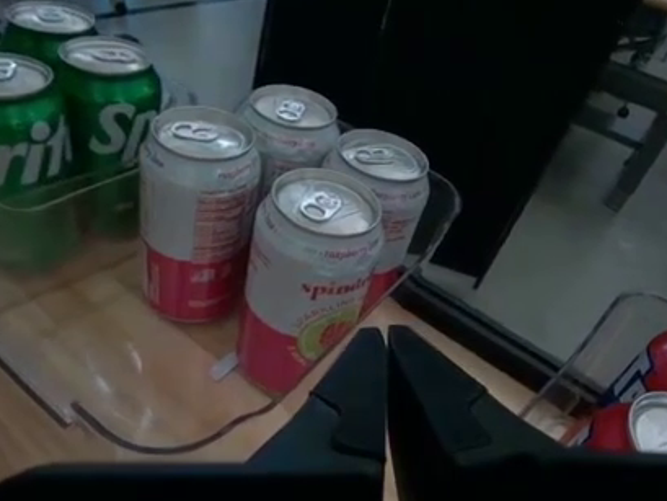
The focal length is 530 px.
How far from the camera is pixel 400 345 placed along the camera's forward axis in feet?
0.31

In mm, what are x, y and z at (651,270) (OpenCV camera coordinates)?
(1197, 75, 2017)

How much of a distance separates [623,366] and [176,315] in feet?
0.84

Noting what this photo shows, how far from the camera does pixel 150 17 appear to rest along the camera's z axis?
2.85 m

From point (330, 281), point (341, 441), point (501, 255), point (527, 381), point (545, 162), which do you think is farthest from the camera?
point (501, 255)

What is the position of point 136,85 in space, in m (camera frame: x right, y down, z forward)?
(-0.121, -0.100, 0.321)

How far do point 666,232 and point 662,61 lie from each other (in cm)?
69.9

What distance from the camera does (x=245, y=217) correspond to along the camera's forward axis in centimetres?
29.5

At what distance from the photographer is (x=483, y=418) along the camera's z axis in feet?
0.22

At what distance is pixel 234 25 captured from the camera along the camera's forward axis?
9.847ft

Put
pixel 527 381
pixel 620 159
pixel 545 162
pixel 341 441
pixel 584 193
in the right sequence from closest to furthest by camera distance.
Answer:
pixel 341 441
pixel 527 381
pixel 545 162
pixel 584 193
pixel 620 159

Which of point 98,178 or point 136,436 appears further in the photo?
point 98,178

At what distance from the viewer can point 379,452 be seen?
5.8cm

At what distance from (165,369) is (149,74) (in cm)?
18.3

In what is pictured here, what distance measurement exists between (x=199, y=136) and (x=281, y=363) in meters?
0.13

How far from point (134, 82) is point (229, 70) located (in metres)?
2.38

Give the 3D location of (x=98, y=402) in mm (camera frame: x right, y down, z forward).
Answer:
(-131, 84, 289)

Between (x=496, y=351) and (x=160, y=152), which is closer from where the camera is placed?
(x=160, y=152)

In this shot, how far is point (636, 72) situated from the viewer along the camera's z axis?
2.10 meters

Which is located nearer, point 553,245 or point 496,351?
point 496,351

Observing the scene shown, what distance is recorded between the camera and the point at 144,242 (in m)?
0.30

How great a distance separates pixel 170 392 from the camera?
11.94 inches

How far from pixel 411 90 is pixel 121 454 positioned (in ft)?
4.10
